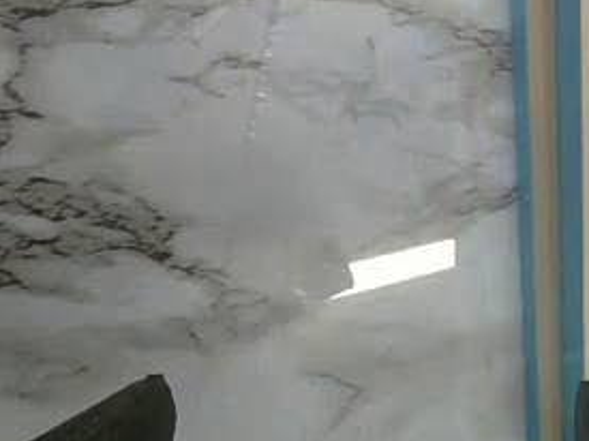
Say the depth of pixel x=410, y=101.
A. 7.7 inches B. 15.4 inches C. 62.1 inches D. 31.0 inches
A
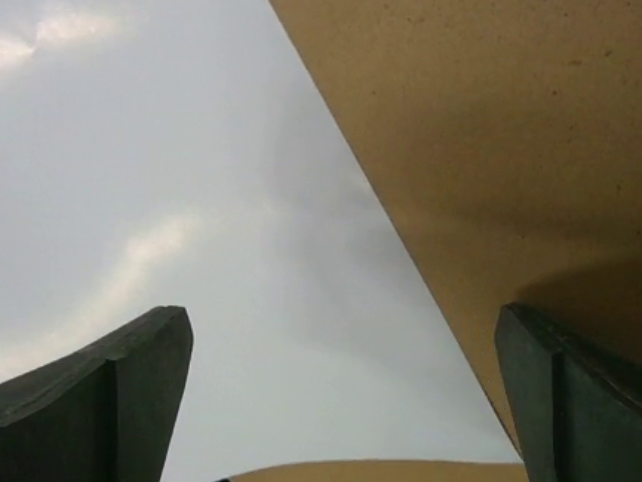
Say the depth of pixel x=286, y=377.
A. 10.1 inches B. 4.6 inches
A
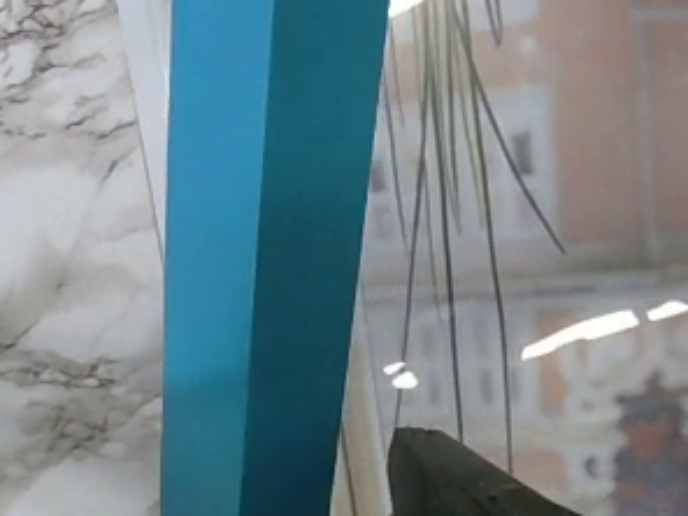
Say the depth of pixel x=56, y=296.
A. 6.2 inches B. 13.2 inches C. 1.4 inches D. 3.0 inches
B
